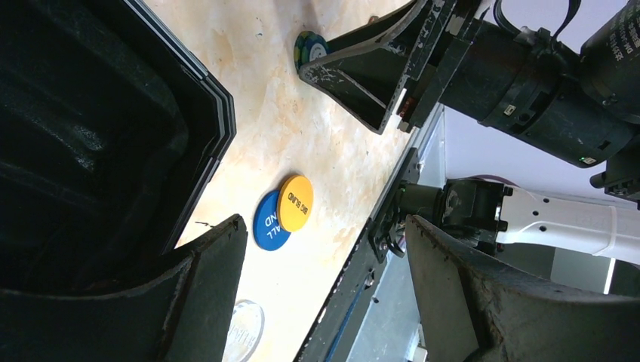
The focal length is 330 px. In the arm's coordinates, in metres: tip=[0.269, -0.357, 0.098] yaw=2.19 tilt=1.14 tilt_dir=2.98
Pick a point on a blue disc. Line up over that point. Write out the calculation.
Blue disc: at (269, 234)
Spot straight below the gripper: (202, 199)
Offset right in the image ≈ 0.059 m
Offset up in the image ≈ -0.038 m
Image right, in the arm's axes = (cos(yaw), sin(yaw)) = (cos(2.19), sin(2.19)) = (-0.580, 0.814)
Image up, in the arm's axes = (-sin(yaw), cos(yaw)) = (-0.814, -0.580)
Move = offset right × image right + offset up × image up = 0.059 × (-0.580, 0.814) + (-0.038) × (-0.814, -0.580) = (-0.003, 0.070) m
New position = tip + move = (0.269, -0.357) + (-0.003, 0.070) = (0.266, -0.287) m
Distance to move = √((-0.003)² + 0.070²) = 0.070 m
Lined up before the move (within 0.02 m)? 0.070 ≥ 0.02, so no
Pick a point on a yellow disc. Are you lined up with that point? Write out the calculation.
Yellow disc: at (296, 191)
Spot straight below the gripper: (202, 199)
Offset right in the image ≈ 0.087 m
Offset up in the image ≈ -0.009 m (measured parallel to the ground, though from here the point appears above the landing spot)
Image right, in the arm's axes = (cos(yaw), sin(yaw)) = (cos(2.19), sin(2.19)) = (-0.580, 0.814)
Image up, in the arm's axes = (-sin(yaw), cos(yaw)) = (-0.814, -0.580)
Move = offset right × image right + offset up × image up = 0.087 × (-0.580, 0.814) + (-0.009) × (-0.814, -0.580) = (-0.043, 0.076) m
New position = tip + move = (0.269, -0.357) + (-0.043, 0.076) = (0.226, -0.281) m
Distance to move = √((-0.043)² + 0.076²) = 0.087 m
Lined up (within 0.02 m)? 0.087 ≥ 0.02, so no
